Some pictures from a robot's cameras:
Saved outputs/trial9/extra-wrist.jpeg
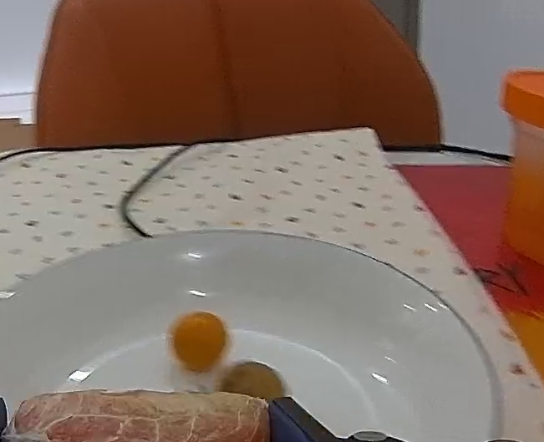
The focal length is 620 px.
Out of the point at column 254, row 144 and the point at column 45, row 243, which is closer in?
The point at column 45, row 243
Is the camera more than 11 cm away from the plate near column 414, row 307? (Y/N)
Y
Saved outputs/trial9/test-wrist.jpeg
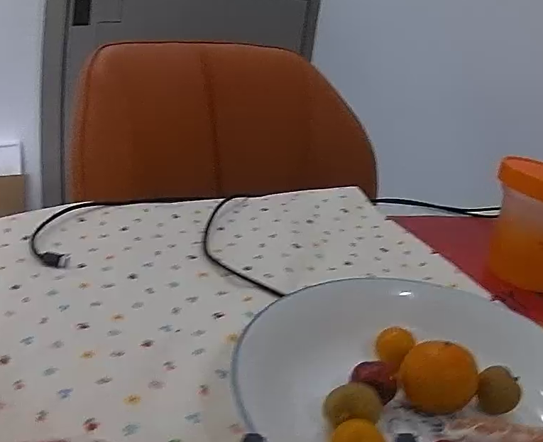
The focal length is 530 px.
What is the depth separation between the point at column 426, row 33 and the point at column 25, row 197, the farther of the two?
About 30.5 cm
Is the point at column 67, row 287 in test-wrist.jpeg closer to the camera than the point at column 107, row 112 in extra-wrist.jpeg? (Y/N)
Y
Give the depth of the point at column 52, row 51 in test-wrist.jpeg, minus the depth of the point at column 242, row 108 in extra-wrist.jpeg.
73.6 cm
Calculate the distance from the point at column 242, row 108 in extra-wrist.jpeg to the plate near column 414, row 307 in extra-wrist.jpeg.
About 49.8 cm
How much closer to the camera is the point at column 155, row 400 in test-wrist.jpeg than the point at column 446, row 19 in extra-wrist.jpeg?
128.7 cm
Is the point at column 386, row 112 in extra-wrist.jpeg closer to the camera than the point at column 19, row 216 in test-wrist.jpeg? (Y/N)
N
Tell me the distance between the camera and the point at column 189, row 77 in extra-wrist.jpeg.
About 68.0 cm
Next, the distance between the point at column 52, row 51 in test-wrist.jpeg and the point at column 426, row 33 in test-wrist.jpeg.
About 106.2 cm
